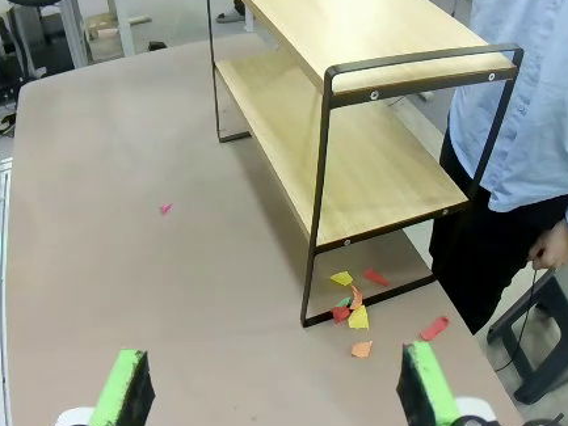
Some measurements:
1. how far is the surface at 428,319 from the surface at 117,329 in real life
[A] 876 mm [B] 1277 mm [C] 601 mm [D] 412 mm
D
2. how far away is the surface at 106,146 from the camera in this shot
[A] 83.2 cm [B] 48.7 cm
A
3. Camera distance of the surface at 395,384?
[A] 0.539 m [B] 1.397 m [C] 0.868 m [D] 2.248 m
A
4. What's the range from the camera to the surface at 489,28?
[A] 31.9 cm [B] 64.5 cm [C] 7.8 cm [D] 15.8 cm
B
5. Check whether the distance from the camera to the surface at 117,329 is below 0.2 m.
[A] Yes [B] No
B
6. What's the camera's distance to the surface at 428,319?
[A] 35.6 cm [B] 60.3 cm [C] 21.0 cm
B
